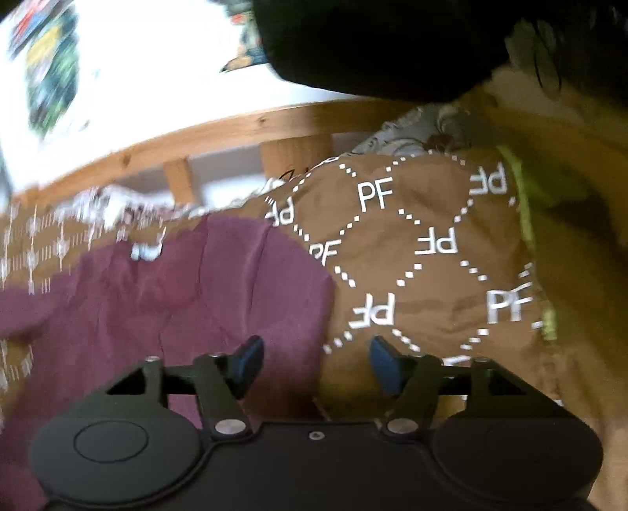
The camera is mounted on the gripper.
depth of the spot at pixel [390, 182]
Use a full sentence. The spot at pixel [390, 182] appears at a camera distance of 9.6 inches.
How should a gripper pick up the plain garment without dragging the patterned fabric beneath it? Pinch only a fold of the garment and lift it slowly straight up, checking that the fabric below stays put.
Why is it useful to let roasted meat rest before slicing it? Resting helps the meat hold on to its juices, so less runs out when it is cut.
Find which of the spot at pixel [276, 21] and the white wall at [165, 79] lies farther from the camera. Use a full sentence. Of the two, the spot at pixel [276, 21] and the white wall at [165, 79], the farther is the white wall at [165, 79].
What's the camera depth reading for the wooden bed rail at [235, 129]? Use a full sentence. Seen from the camera, the wooden bed rail at [235, 129] lies at a depth of 17.1 inches.
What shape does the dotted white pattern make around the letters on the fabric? The dotted lines cross diagonally to form diamond shapes around the letters.
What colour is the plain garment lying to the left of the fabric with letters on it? Dark maroon or purple
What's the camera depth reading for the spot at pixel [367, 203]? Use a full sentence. The camera is separated from the spot at pixel [367, 203] by 10.1 inches.
